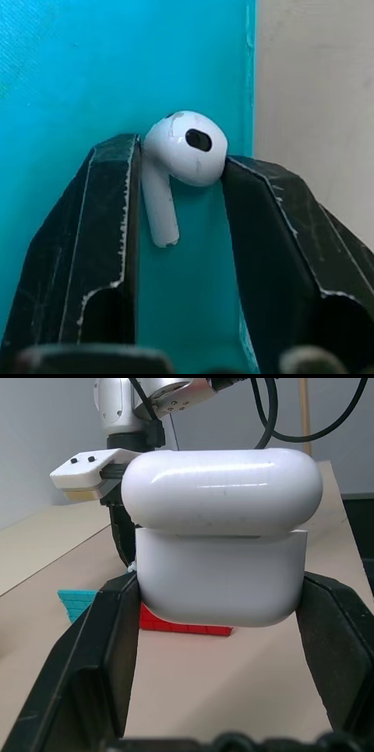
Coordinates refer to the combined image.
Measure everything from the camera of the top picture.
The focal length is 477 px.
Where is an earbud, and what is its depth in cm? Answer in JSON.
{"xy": [182, 156], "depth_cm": 9.1}
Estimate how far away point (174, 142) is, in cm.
9.1
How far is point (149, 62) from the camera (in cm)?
10.3
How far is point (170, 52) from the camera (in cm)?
10.3
